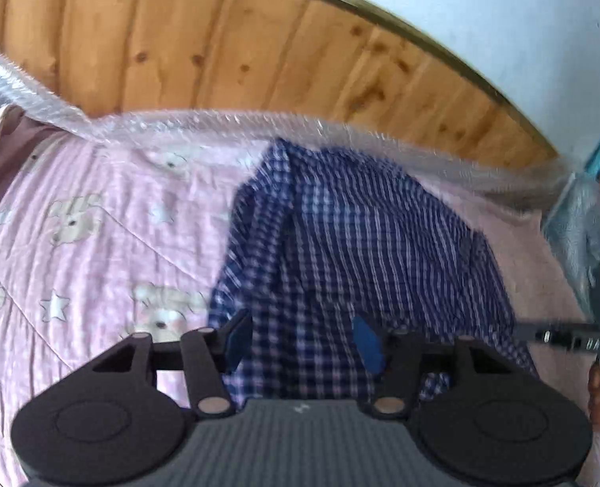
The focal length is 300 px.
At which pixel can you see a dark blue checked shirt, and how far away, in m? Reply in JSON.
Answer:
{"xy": [364, 242], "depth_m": 0.328}

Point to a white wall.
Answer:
(499, 29)

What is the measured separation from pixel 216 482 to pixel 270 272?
0.216m

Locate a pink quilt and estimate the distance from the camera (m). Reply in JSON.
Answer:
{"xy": [103, 234], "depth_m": 0.215}

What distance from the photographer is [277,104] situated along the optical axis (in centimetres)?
34.9

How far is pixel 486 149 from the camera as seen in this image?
1.584 feet

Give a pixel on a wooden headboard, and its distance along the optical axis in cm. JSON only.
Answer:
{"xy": [222, 52], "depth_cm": 27.6}

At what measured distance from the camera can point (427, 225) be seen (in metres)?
0.388

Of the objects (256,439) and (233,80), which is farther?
(233,80)

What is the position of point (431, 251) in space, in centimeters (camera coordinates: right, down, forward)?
(17.3, 1.0, 36.2)

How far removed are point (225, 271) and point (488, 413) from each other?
0.220m

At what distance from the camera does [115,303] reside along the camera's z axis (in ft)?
0.608

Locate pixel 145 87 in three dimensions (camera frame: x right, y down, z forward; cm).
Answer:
(-18.4, -18.6, 28.0)

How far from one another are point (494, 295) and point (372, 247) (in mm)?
197

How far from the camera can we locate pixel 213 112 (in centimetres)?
32.6

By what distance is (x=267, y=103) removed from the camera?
13.58 inches

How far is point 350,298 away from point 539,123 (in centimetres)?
59.2

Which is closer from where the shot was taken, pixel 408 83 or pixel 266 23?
pixel 266 23

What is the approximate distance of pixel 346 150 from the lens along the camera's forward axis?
0.394 meters

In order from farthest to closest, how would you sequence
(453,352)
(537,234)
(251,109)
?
1. (537,234)
2. (251,109)
3. (453,352)

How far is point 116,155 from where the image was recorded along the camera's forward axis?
274mm
